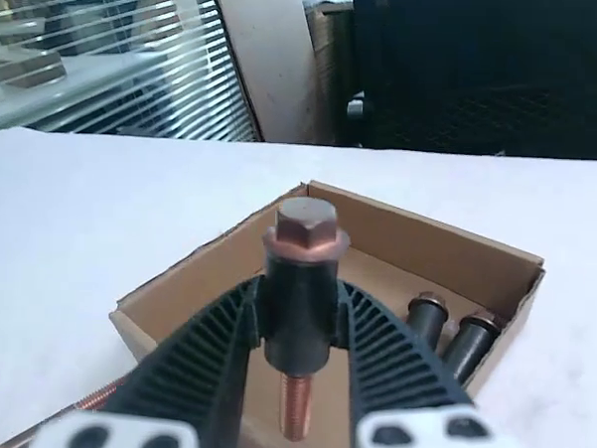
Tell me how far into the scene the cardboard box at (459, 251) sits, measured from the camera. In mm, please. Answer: 252
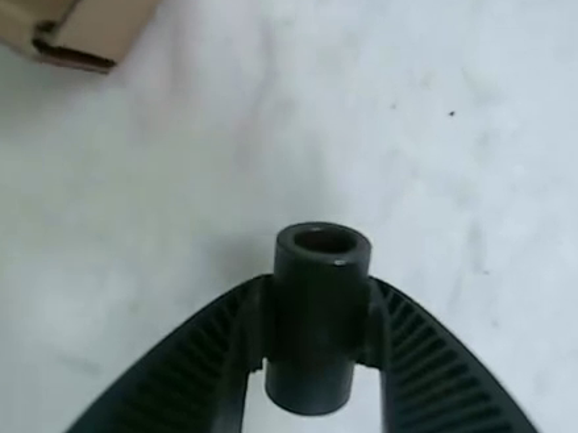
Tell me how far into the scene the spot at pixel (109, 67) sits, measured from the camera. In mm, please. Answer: 128
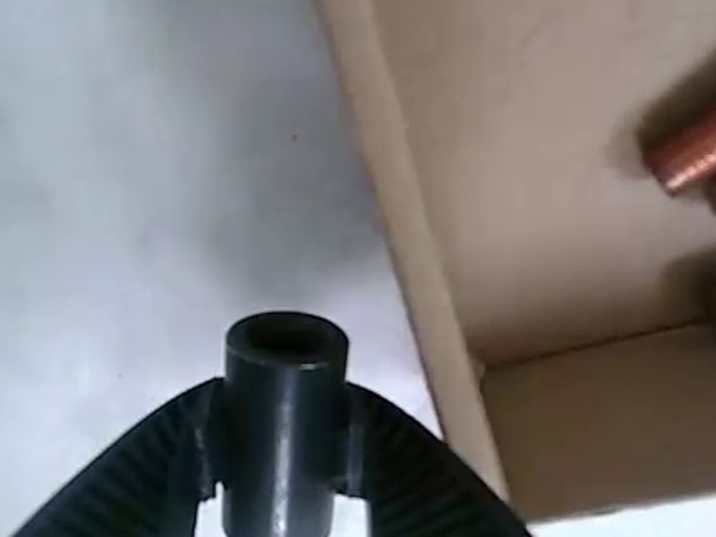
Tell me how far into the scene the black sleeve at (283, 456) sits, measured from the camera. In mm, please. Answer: 114
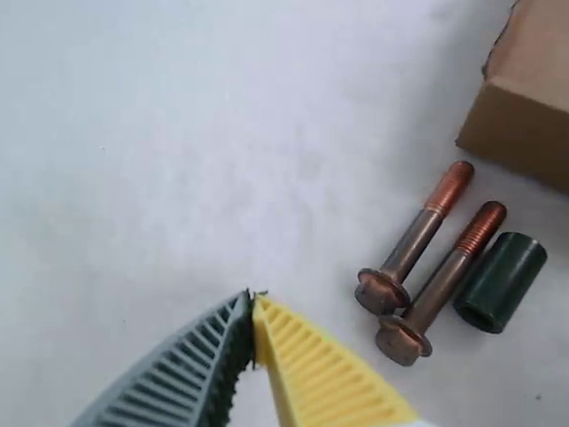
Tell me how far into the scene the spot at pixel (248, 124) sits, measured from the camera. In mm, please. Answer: 199
